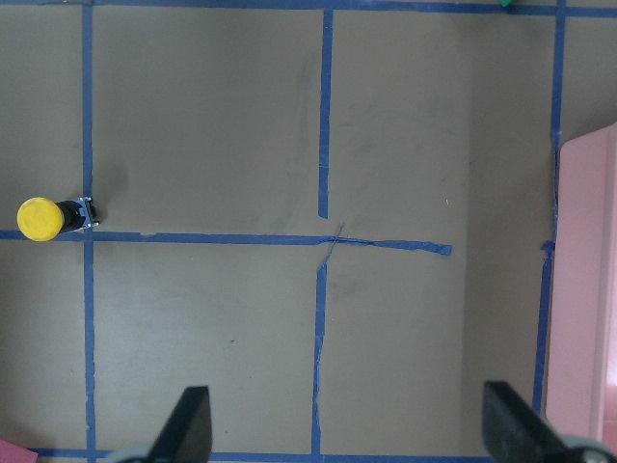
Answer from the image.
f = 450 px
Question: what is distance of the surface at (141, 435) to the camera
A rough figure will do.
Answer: About 48 cm

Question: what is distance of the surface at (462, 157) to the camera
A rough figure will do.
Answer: About 45 cm

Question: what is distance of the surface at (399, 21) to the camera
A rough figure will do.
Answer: About 44 cm

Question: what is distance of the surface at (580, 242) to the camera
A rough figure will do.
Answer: About 41 cm

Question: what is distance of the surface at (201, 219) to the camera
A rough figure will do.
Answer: About 46 cm

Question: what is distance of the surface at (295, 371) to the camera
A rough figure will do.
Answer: About 47 cm

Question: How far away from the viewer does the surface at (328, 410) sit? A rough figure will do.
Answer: About 48 cm

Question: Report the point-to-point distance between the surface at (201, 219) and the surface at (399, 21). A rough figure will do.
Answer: About 28 cm

